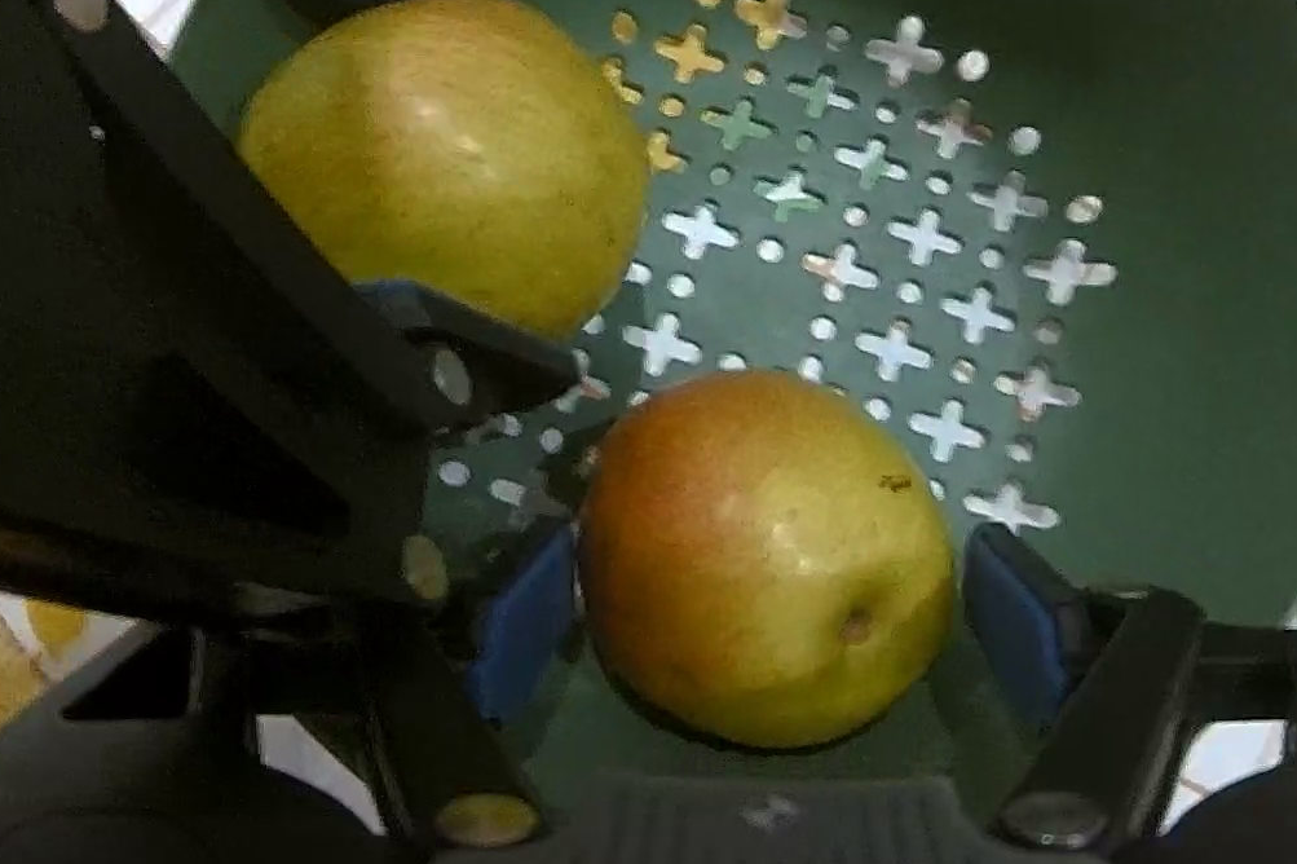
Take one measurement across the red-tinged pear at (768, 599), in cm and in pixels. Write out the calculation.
Physical size ~ 5.3 cm
Edge pixels: (768, 371), (768, 750)
Apparent size = 750 - 371 = 379 px
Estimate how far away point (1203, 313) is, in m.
0.168
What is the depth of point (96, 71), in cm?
6.8
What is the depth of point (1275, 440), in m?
0.139
